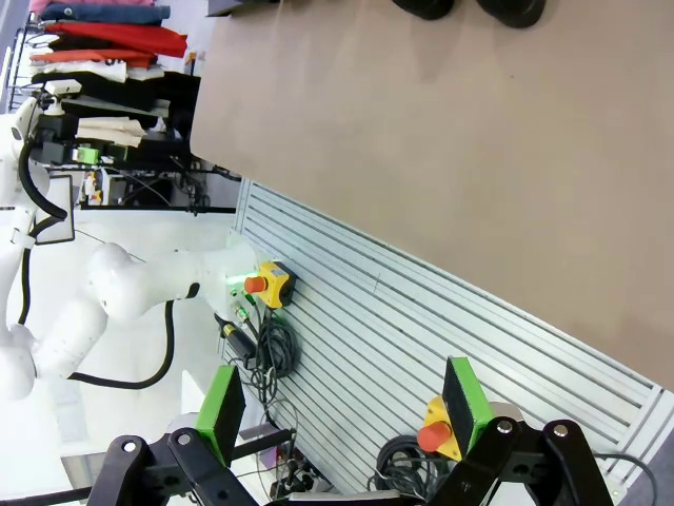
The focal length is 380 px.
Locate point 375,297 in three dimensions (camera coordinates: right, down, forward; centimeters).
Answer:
(6.9, 6.6, 67.8)

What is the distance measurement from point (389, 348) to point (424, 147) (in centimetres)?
37.2

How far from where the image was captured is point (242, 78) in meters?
0.718

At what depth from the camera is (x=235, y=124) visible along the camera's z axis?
2.427 feet

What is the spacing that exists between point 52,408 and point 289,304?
100.4 centimetres

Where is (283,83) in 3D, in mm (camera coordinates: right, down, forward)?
(-92, -309, 615)

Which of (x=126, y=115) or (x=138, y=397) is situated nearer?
(x=138, y=397)

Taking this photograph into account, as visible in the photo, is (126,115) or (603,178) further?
(126,115)

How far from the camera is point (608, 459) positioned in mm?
372

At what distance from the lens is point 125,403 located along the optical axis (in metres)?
1.171

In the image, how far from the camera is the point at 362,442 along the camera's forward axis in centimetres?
71.7

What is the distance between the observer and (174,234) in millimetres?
1136

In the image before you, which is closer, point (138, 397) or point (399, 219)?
point (399, 219)

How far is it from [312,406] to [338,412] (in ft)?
0.283

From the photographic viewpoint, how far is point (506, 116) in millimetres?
347

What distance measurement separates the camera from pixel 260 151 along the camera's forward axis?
67.2 centimetres

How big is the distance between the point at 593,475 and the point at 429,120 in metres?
0.411

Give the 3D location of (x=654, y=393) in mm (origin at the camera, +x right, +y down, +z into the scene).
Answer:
(397, 166, 336)

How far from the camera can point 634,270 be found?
266mm

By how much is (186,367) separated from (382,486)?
0.832 meters

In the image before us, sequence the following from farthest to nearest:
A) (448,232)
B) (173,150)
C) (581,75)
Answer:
(173,150)
(448,232)
(581,75)

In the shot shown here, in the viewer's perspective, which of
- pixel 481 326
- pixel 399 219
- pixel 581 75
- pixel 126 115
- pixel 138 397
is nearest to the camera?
pixel 581 75

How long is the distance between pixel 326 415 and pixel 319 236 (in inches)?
15.35
